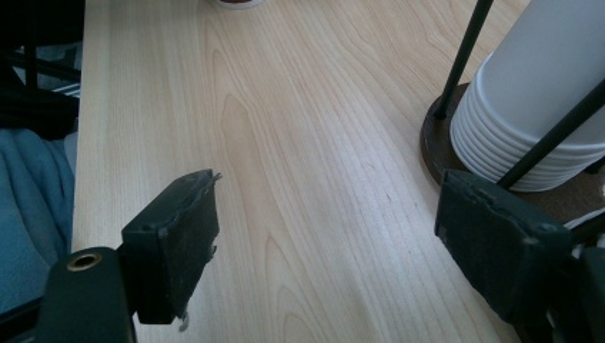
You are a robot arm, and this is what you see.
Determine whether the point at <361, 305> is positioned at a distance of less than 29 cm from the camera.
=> yep
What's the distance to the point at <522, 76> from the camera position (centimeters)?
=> 13.8 cm
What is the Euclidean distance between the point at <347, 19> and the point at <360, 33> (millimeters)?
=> 24 mm
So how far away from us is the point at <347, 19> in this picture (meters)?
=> 0.289 m
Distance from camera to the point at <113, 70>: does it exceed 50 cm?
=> nope
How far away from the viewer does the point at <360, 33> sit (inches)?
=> 11.0 in
